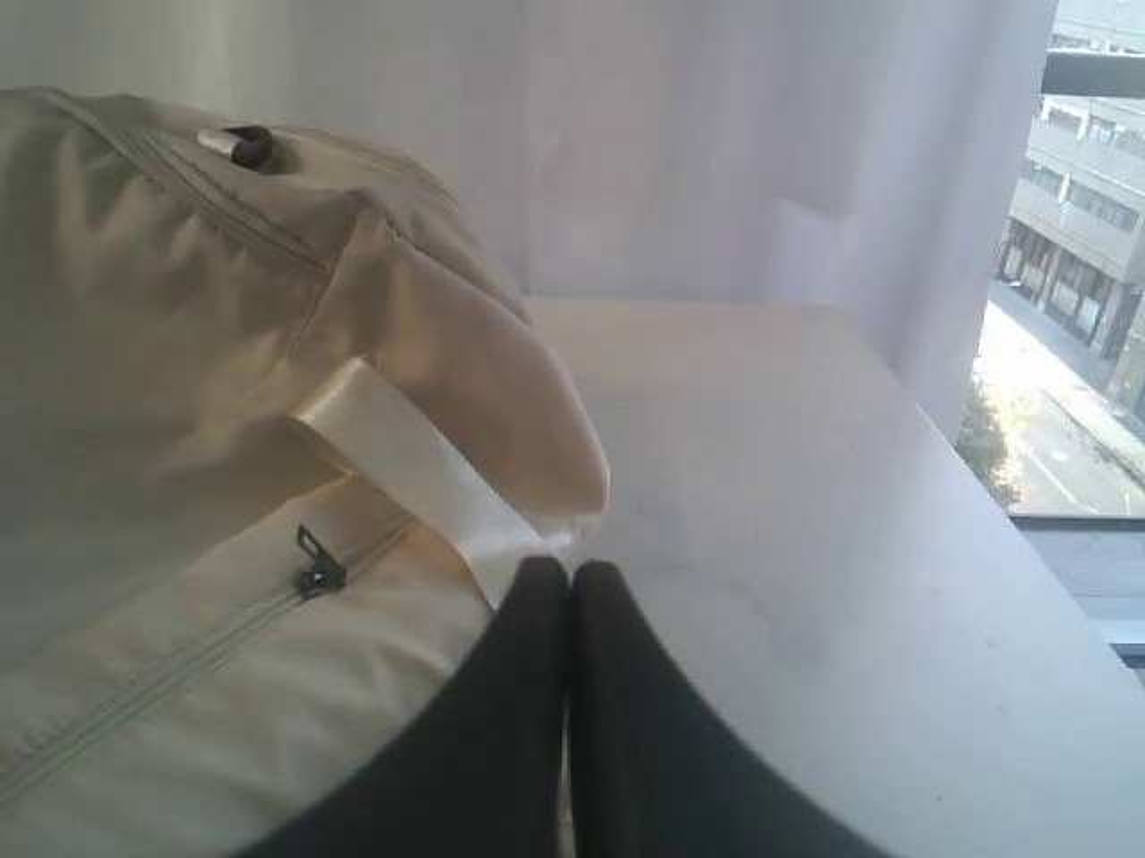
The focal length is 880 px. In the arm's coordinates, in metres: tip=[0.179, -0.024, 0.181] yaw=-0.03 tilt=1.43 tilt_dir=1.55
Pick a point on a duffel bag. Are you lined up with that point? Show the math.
Duffel bag: at (199, 358)
Where the gripper would land, going straight down: below the picture
Error right in the picture: about -0.156 m
Error up in the picture: about 0.246 m
Picture right, in the arm's axes = (cos(yaw), sin(yaw)) = (cos(-0.03), sin(-0.03)) = (1.000, -0.030)
Picture up, in the arm's axes = (-sin(yaw), cos(yaw)) = (0.030, 1.000)
Move = error right * picture right + error up * picture up = -0.156 * (1.000, -0.030) + 0.246 * (0.030, 1.000) = (-0.149, 0.251) m
Target = tip + move = (0.179, -0.024) + (-0.149, 0.251) = (0.030, 0.227) m
Distance to move = sqrt((-0.149)^2 + 0.251^2) = 0.292 m
Lined up (within 0.02 m)? 0.292 >= 0.02, so no
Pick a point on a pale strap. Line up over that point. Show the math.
Pale strap: at (421, 469)
Where the gripper would land, going straight down: below the picture
Error right in the picture: about -0.057 m
Error up in the picture: about 0.190 m
Picture right, in the arm's axes = (cos(yaw), sin(yaw)) = (cos(-0.03), sin(-0.03)) = (1.000, -0.030)
Picture up, in the arm's axes = (-sin(yaw), cos(yaw)) = (0.030, 1.000)
Move = error right * picture right + error up * picture up = -0.057 * (1.000, -0.030) + 0.190 * (0.030, 1.000) = (-0.051, 0.192) m
Target = tip + move = (0.179, -0.024) + (-0.051, 0.192) = (0.128, 0.168) m
Distance to move = sqrt((-0.051)^2 + 0.192^2) = 0.199 m
Lined up already (within 0.02 m)? 0.199 >= 0.02, so no
